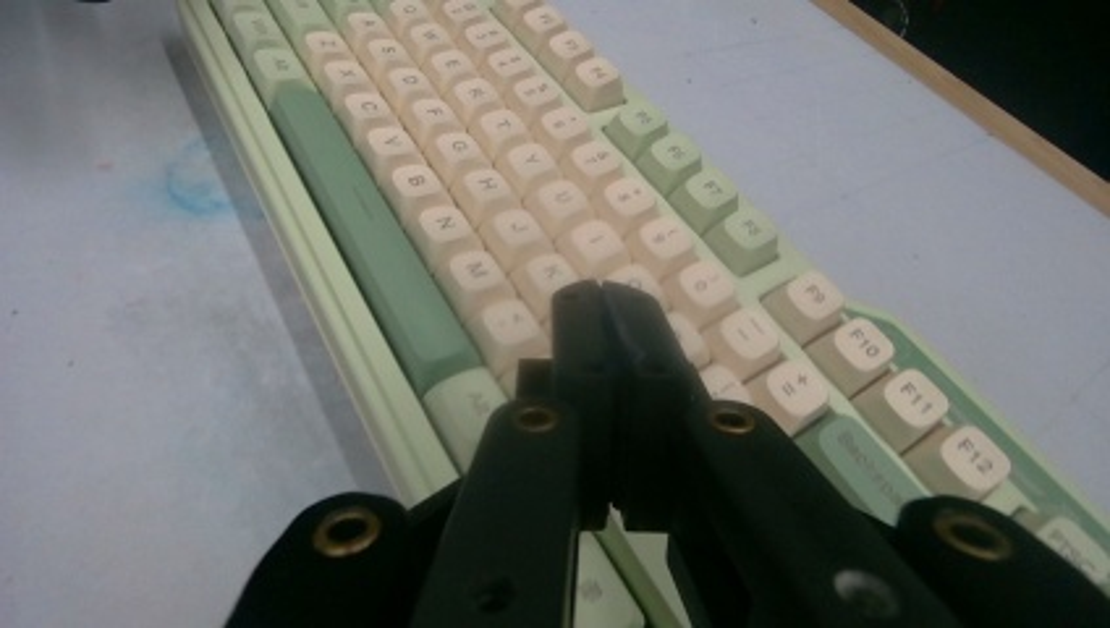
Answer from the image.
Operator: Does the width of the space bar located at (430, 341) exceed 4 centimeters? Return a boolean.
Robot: false
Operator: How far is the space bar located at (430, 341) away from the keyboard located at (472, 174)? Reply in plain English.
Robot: Between the space bar located at (430, 341) and the keyboard located at (472, 174), the distance is 2.4 inches.
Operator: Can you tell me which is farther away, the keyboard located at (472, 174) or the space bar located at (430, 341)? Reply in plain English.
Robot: Of the keyboard located at (472, 174) and the space bar located at (430, 341), the one with the larger depth is the keyboard.
